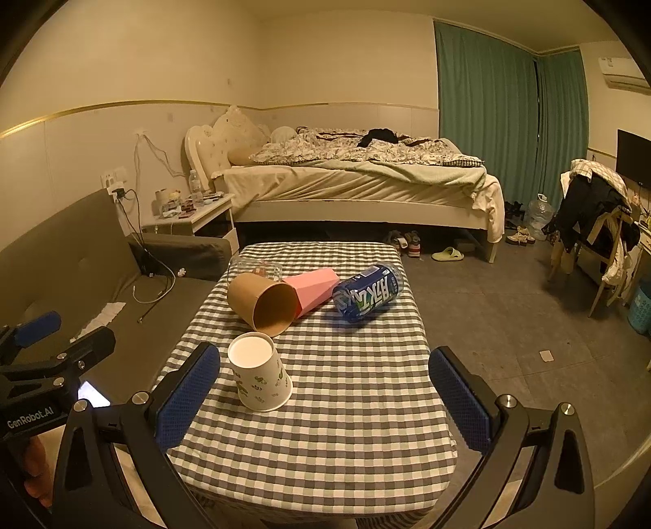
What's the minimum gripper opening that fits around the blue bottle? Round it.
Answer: roughly 6 cm
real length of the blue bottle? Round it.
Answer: roughly 12 cm
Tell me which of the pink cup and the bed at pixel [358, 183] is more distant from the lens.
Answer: the bed
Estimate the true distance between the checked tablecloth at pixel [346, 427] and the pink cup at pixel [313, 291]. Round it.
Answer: roughly 22 cm
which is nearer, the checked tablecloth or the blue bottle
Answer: the checked tablecloth
